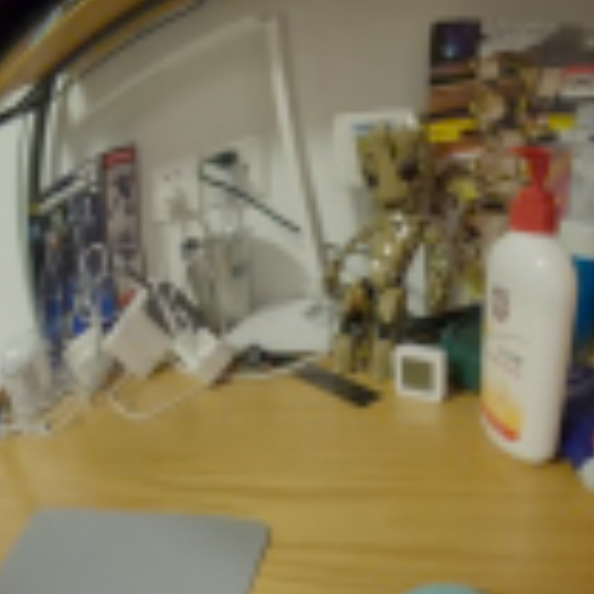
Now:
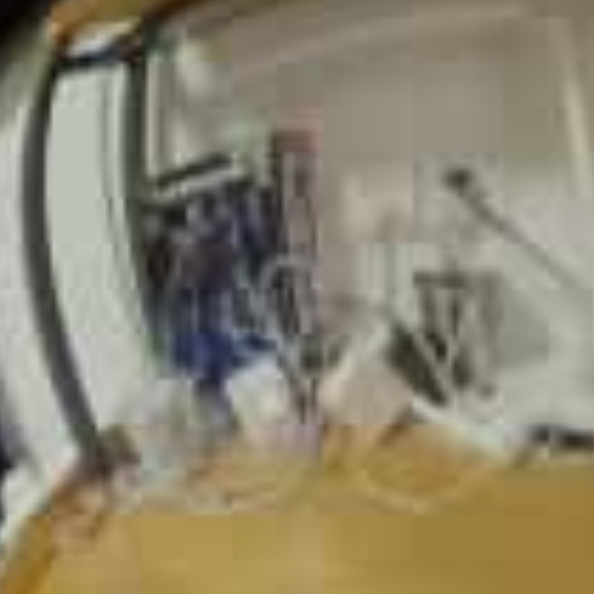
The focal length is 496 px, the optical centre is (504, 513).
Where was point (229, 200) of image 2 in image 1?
[76, 206]
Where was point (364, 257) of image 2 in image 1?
[167, 234]
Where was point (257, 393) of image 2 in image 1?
[80, 347]
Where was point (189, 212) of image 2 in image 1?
[54, 218]
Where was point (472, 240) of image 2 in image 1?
[238, 207]
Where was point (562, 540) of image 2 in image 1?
[212, 433]
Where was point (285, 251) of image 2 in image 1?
[107, 238]
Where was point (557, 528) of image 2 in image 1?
[214, 425]
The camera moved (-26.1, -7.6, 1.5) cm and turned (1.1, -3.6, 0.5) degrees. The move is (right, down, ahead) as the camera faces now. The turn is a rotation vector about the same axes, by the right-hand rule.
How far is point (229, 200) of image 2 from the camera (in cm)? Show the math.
Same point in image 1: (76, 206)
Lens distortion: too large to triangulate
Depth by eye: about 34.8 cm
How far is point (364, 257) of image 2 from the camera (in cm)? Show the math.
Same point in image 1: (167, 234)
Lens distortion: too large to triangulate
Depth by eye: about 46.4 cm
